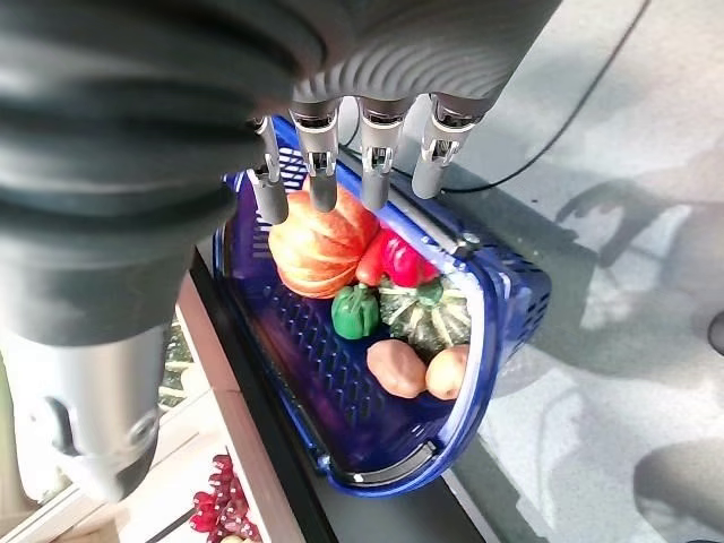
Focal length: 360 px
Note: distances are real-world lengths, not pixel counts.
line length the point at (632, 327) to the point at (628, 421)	14 cm
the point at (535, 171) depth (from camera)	55 cm
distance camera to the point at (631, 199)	47 cm
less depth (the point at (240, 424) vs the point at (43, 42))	the point at (43, 42)
